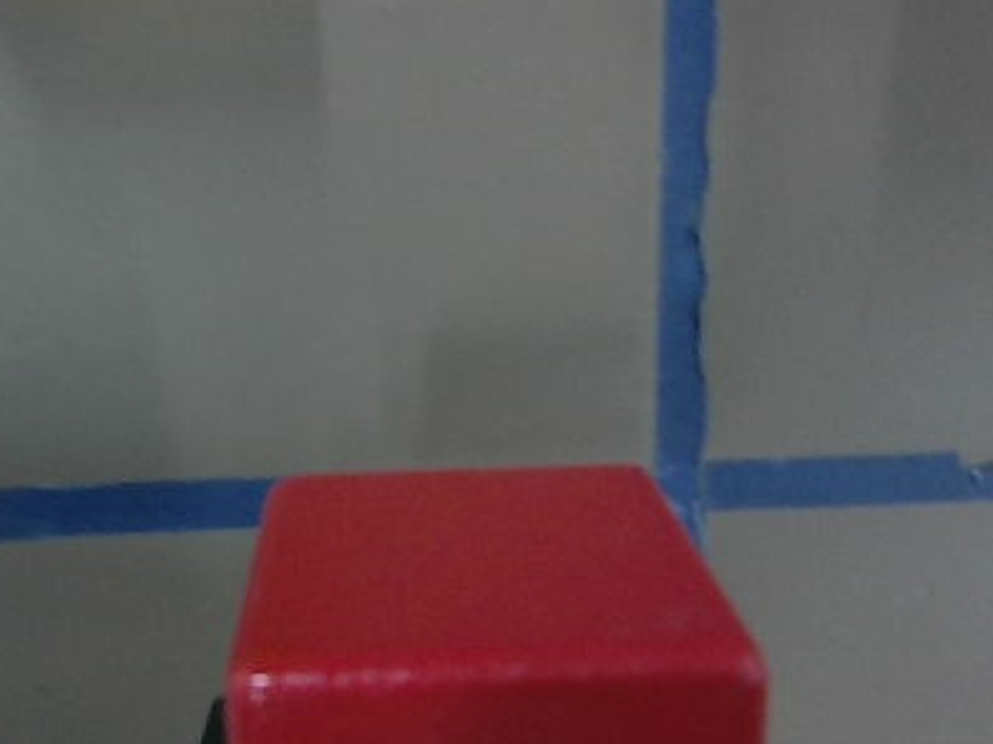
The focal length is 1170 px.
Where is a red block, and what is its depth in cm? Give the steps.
Position in the image: (499, 684)
Opposite edges: (230, 702), (765, 702)
Span in pixels = 765 - 230 = 535 px
True span ≈ 4.9 cm
Depth = focal length × true span / span in pixels = 1170 × 4.9 / 535 = 10.7 cm
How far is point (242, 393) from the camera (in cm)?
21.6
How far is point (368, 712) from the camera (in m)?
0.106
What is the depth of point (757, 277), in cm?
21.8
